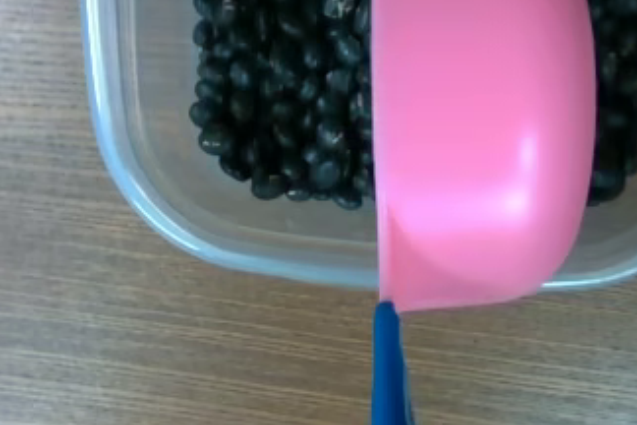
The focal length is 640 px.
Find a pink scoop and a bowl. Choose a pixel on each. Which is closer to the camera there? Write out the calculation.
Pink scoop: pixel (482, 38), depth ≈ 10.4 cm
Bowl: pixel (295, 241), depth ≈ 17.2 cm
Comparison: 10.4 < 17.2
Closer: pink scoop
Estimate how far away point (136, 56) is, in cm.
15.6
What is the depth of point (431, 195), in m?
0.106
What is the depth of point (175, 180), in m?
0.166
